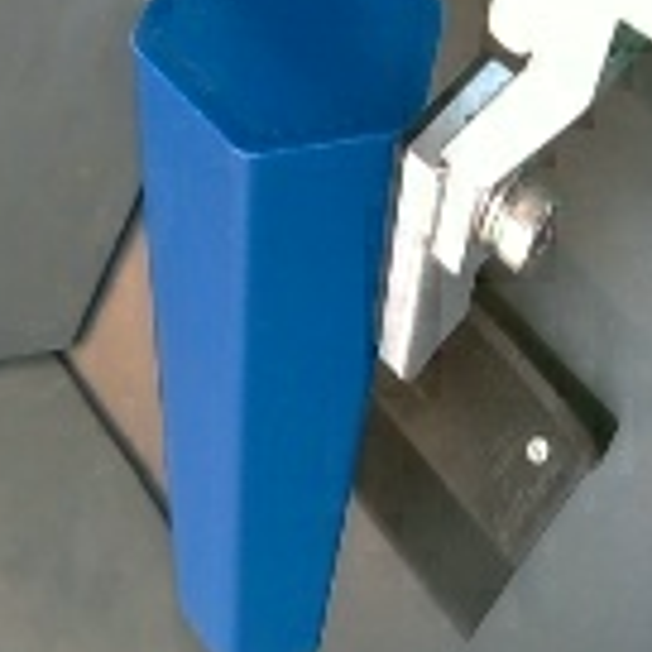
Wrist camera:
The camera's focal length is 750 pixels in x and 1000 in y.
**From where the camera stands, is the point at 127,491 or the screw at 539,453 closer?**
screw at 539,453

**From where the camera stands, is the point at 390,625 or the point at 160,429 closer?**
point at 390,625

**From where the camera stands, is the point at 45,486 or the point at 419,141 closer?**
point at 419,141

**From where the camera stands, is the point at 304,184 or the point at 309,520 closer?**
point at 304,184

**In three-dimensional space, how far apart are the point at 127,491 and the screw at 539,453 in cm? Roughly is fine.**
27

